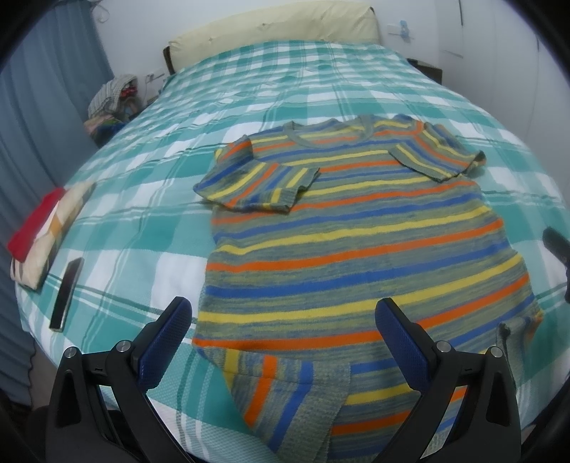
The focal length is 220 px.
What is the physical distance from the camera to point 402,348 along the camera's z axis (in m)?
0.075

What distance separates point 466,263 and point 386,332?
0.161m

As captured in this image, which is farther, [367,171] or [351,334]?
[367,171]

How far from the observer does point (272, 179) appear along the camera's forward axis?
305 mm

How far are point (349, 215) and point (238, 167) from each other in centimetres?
18.7

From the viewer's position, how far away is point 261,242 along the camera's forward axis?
23.8 centimetres

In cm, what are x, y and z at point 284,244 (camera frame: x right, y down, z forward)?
(0.2, 0.8, 23.1)

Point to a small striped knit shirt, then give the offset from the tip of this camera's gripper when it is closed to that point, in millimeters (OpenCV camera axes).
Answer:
(356, 242), offset (76, -28, 85)

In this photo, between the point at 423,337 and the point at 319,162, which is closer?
the point at 423,337

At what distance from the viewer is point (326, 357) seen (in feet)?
0.499

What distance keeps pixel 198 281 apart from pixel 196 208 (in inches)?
4.92

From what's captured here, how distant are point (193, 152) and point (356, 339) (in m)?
0.450

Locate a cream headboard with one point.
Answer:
[271,36]

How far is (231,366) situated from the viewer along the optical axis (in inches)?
5.39

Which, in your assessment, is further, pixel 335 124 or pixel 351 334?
pixel 335 124

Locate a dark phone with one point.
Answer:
(66,294)

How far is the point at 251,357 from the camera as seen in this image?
0.141 m

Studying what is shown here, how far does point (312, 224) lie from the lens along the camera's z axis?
0.241 metres

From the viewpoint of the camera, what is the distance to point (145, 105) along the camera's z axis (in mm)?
1667

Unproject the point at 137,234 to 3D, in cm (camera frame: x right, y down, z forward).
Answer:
(-23.0, -0.4, 29.5)
